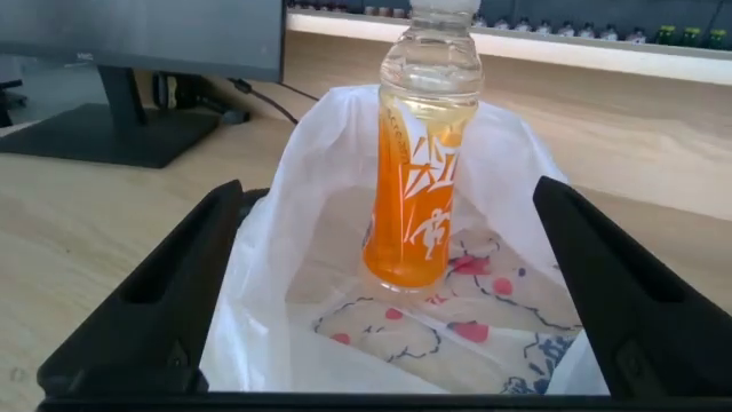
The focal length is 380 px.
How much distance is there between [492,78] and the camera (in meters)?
0.487

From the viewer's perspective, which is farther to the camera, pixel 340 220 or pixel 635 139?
pixel 635 139

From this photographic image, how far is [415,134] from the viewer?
23.0 cm

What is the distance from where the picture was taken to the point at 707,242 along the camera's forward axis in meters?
0.409

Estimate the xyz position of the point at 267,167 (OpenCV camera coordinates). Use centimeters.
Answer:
(-12.8, -5.1, 48.7)

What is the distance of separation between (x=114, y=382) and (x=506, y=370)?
0.244 metres

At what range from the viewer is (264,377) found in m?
0.186

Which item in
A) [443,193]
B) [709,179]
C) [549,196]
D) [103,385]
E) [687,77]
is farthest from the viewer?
[709,179]

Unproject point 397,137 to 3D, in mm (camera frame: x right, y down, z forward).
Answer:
(20, -44, 238)

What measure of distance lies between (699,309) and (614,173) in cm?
48.5

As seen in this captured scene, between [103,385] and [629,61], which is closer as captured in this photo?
[103,385]

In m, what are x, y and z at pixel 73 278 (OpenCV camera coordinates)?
(-0.230, 0.056, 0.294)

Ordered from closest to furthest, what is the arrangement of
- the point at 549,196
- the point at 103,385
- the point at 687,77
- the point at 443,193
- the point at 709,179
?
1. the point at 103,385
2. the point at 549,196
3. the point at 443,193
4. the point at 687,77
5. the point at 709,179

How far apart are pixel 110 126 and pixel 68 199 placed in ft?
0.638

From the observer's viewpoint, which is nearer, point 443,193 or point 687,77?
point 443,193

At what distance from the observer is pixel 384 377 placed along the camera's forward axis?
0.235 meters

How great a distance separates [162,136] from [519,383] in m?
0.516

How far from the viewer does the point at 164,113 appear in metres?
0.589

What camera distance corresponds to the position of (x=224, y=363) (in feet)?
0.627

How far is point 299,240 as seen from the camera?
0.290m

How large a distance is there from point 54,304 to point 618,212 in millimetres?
566

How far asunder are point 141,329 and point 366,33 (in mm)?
415

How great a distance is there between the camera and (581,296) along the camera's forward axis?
9.3 centimetres
